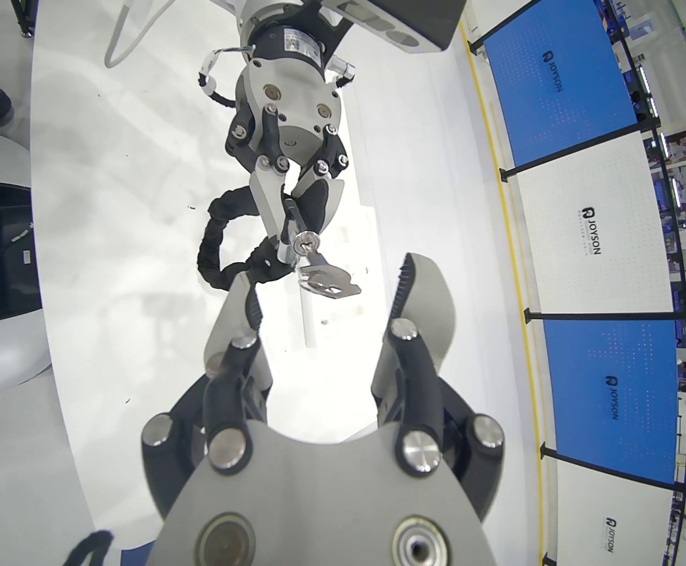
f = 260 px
Tell me which of the spot at [138, 297] and the spot at [568, 278] sits nearer to the lens.

The spot at [138, 297].

Which has the larger depth value, the spot at [539, 527] or the spot at [379, 68]?

The spot at [539, 527].

Between the spot at [238, 325] and the spot at [547, 263], which is at greater depth?

The spot at [547, 263].

The spot at [238, 325] and the spot at [539, 527]: distance? Answer in m.

4.27 meters.

Estimate how far the spot at [514, 255] lies from the spot at [379, 68] in the physical scene. Answer in m.

2.10 meters.

what is distance of the spot at [514, 255] to the camera
Answer in m.

2.50 meters.

